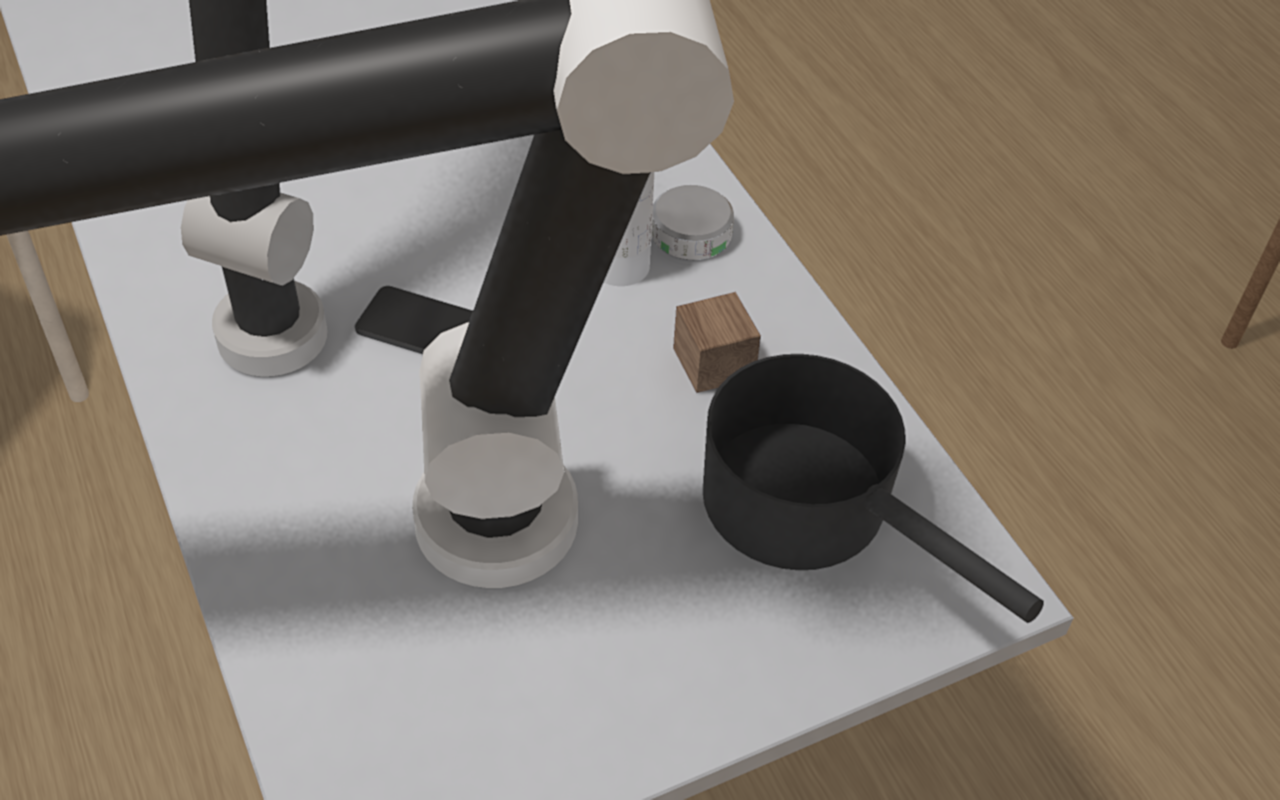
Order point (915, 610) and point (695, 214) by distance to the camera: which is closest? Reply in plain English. Point (915, 610), it seems.
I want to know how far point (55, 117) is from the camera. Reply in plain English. Approximately 0.92 metres.
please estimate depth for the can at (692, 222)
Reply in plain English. Approximately 1.52 metres.
